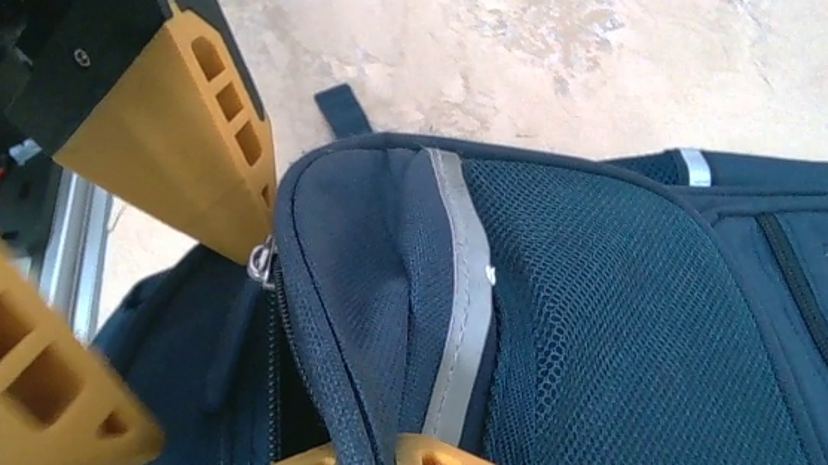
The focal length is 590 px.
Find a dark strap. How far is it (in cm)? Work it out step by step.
Position in the image: (339, 104)
Opposite edges: (327, 121), (360, 105)
Span in the image = √((360 − 327)² + (121 − 105)²) = 37 px
True span ≈ 2.5 cm
Depth = focal length × true span / span in the image = 590 × 2.5 / 37 = 39.9 cm
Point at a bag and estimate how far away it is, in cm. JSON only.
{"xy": [626, 332], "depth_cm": 16.2}
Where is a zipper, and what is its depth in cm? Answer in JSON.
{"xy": [825, 339], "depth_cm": 21.1}
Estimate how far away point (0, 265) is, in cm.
8.5
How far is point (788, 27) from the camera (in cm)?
41.1
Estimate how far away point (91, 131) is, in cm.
14.9
